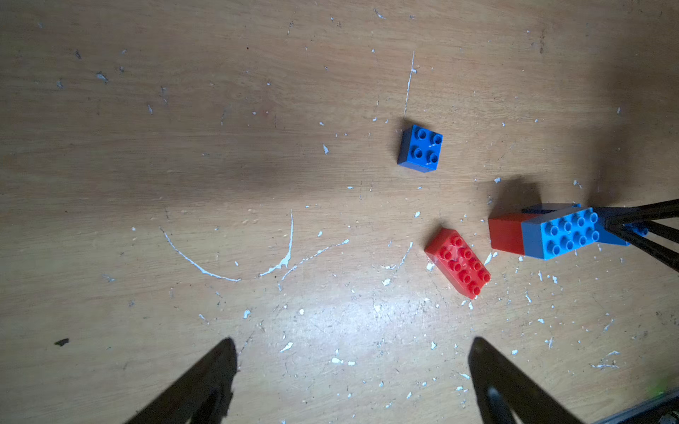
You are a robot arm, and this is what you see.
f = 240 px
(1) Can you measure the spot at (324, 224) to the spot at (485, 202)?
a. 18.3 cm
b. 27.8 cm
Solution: a.
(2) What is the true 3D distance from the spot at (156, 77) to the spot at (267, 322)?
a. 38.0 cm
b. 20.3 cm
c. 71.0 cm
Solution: b.
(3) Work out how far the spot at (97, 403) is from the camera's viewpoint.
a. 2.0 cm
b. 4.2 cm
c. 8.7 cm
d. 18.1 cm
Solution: d.
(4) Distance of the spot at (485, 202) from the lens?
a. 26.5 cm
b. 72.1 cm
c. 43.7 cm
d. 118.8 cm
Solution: a.
